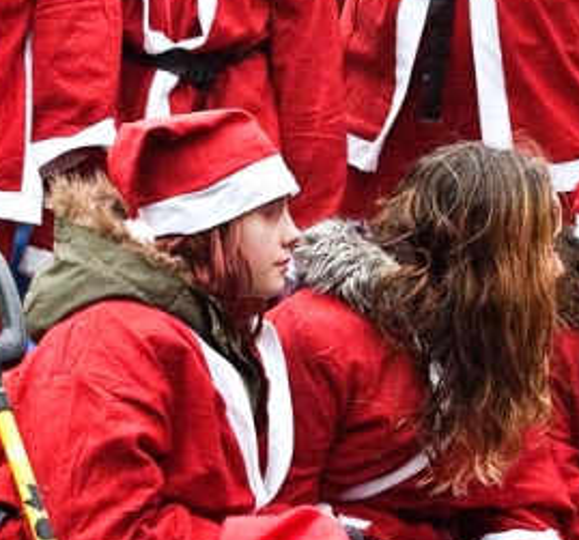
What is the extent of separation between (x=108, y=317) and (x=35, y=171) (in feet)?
4.14

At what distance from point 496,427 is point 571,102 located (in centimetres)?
157

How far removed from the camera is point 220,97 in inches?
254

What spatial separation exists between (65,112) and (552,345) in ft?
4.07

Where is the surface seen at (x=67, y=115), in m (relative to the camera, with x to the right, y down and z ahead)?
(-0.47, -0.33, 6.12)

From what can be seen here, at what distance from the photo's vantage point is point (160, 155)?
504 cm

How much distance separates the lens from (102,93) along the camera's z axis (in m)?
6.15

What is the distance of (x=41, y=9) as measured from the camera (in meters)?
6.14

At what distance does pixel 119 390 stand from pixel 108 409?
0.04 meters

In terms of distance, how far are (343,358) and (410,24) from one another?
1.56 meters

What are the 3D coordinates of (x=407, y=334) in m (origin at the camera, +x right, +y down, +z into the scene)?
(0.22, 0.12, 5.32)

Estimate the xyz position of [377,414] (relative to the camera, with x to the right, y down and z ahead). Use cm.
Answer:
(16, 26, 527)

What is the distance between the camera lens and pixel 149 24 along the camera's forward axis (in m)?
6.46

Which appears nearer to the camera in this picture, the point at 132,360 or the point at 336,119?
the point at 132,360

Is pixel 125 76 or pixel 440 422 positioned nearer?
pixel 440 422

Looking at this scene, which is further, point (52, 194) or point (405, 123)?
point (405, 123)

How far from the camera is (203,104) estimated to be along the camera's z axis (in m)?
6.45

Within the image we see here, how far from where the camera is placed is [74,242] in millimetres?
5097

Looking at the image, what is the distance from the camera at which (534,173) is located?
543cm

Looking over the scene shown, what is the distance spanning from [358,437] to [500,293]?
0.37 m

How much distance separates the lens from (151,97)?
643 cm
